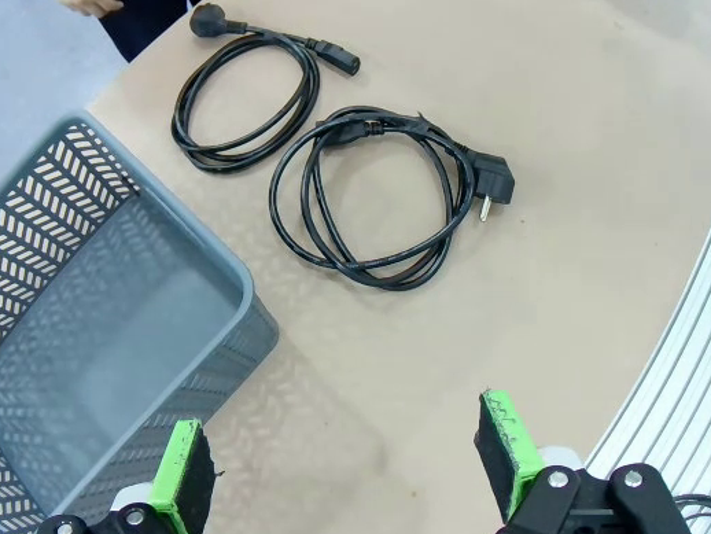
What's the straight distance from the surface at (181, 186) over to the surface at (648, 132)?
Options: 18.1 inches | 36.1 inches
18.1 inches
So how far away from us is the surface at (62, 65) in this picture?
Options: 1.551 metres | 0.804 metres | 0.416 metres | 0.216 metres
1.551 metres
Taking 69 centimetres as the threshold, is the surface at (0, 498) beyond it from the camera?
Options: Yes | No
No
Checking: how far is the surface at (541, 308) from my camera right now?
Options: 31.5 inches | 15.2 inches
15.2 inches
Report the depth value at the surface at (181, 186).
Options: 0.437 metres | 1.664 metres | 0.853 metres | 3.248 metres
0.437 metres
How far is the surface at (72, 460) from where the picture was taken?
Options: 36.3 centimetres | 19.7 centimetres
36.3 centimetres
